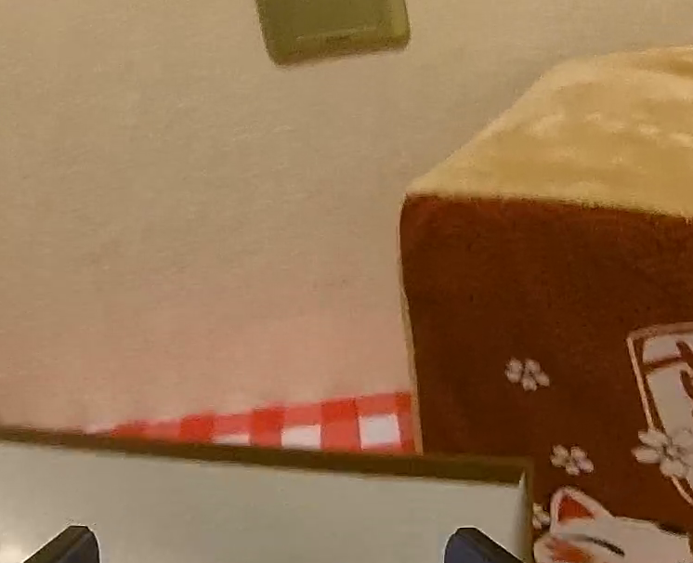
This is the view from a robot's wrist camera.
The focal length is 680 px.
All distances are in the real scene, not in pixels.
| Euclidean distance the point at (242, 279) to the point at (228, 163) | 3.2 inches |
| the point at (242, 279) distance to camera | 18.5 inches |
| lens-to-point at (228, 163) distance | 17.1 inches |
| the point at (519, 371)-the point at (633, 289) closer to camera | the point at (633, 289) |
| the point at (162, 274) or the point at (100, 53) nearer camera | the point at (100, 53) |
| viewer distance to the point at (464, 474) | 10.6 inches |
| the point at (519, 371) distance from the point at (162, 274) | 11.5 inches |
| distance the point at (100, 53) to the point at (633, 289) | 13.3 inches |
